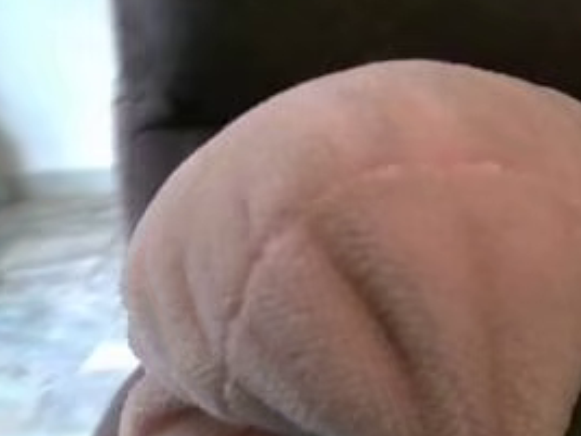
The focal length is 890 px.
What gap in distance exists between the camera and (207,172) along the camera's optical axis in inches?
3.25

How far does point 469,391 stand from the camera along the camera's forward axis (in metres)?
0.060

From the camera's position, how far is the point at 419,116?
0.245ft

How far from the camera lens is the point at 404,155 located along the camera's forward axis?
7.1cm

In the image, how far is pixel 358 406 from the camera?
0.061 m

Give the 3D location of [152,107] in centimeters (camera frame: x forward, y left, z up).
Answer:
(63.3, 9.3, 7.6)

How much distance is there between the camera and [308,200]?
6.8cm

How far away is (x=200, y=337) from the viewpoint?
77mm

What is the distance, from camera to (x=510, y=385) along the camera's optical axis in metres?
0.061

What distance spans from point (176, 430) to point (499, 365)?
0.199 ft

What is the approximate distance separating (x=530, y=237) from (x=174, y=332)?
0.115 feet

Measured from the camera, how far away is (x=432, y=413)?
5.9 cm

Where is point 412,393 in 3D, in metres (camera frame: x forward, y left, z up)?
(0.060, -0.009, -0.012)

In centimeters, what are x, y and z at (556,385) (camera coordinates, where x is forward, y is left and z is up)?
(6.2, -2.0, -1.2)
